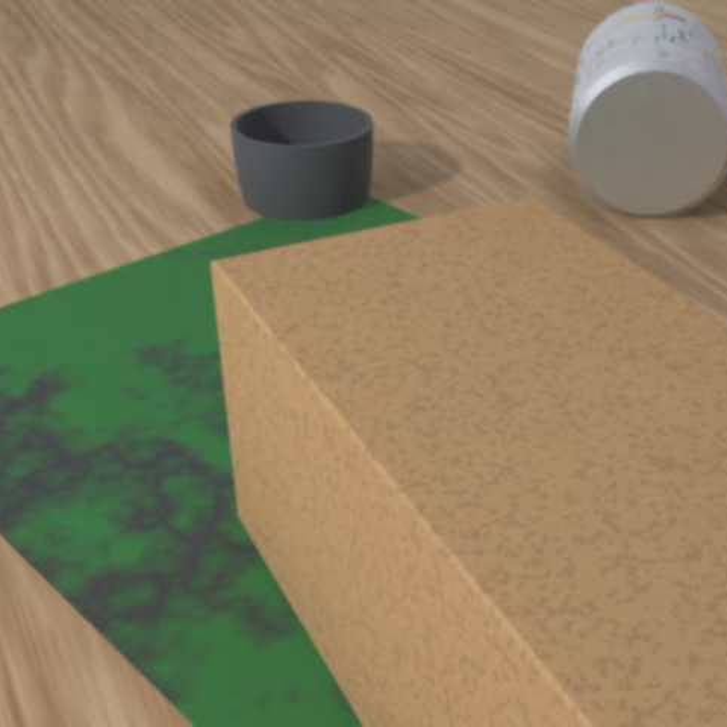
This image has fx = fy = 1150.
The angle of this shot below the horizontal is 31 deg.
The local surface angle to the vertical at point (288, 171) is 2 deg.
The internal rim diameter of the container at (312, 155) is 0.060 m.
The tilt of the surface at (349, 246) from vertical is 90 deg.
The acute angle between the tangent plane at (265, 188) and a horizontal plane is 85 deg.
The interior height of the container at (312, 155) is 0.032 m.
